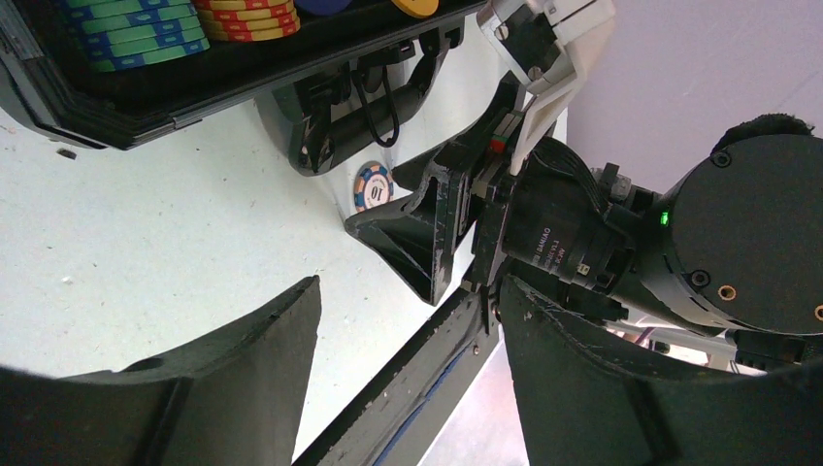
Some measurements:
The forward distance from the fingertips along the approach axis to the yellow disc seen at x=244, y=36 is 2.9 inches.
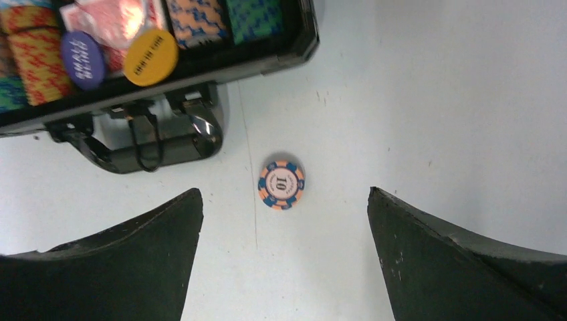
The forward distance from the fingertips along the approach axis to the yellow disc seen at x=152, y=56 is 4.7 inches.
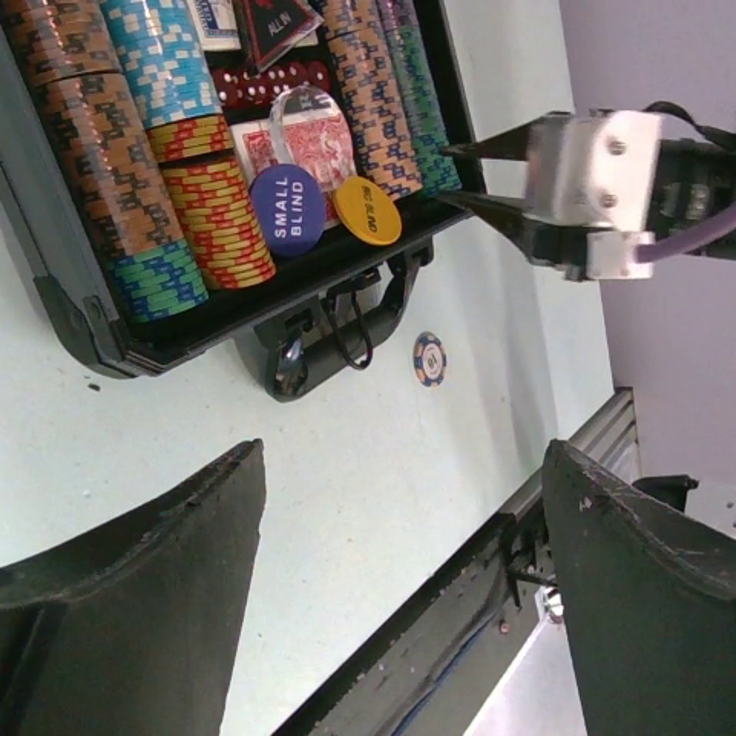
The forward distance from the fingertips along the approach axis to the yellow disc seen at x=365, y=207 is 9.6 inches.
